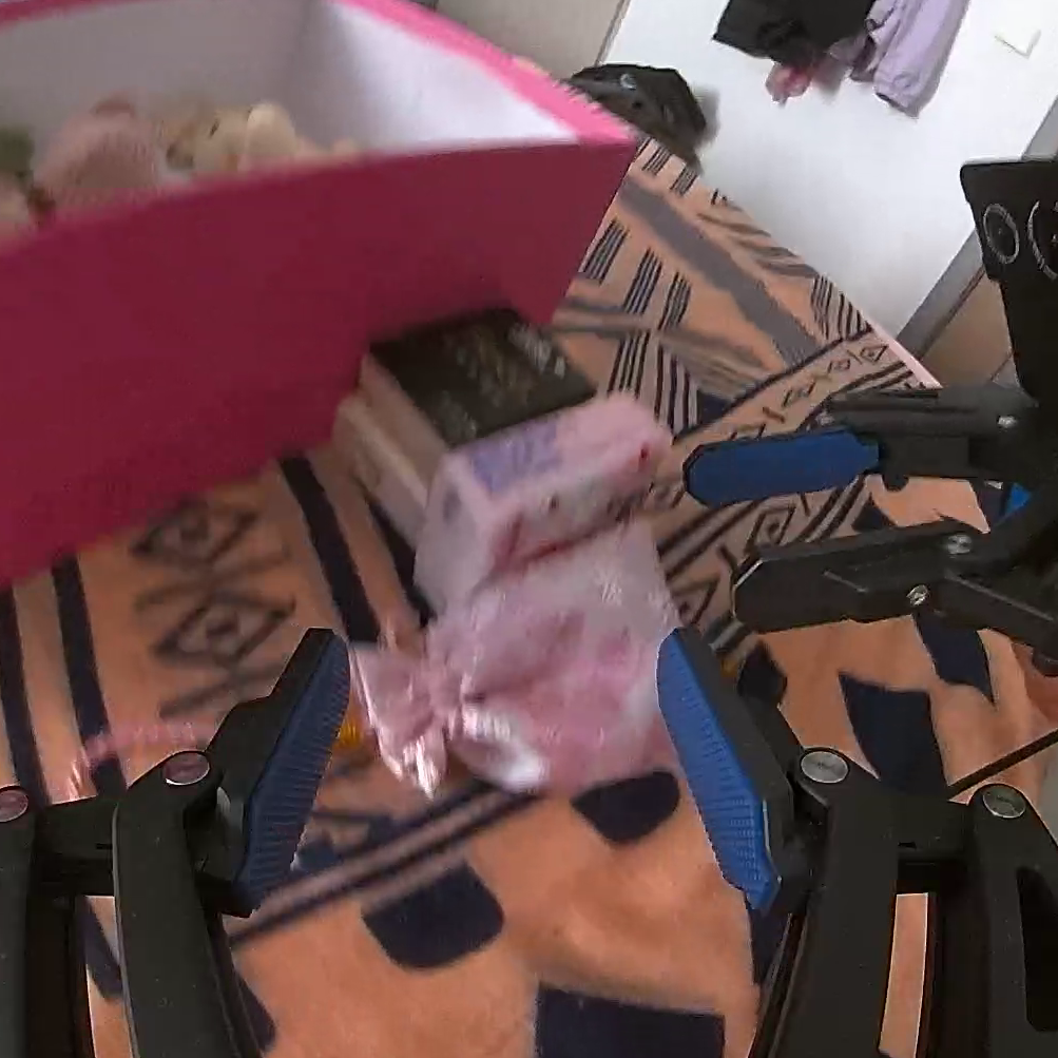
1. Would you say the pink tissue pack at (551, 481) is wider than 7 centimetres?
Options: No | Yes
No
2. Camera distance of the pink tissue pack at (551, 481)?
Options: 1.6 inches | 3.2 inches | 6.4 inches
6.4 inches
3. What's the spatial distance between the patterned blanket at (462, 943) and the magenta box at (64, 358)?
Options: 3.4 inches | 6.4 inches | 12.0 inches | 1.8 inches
6.4 inches
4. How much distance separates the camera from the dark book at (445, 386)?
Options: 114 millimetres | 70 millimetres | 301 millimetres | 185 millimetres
185 millimetres
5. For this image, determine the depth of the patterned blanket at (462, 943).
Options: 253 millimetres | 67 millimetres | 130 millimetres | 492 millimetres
130 millimetres
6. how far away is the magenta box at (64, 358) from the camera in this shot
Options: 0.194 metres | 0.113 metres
0.113 metres
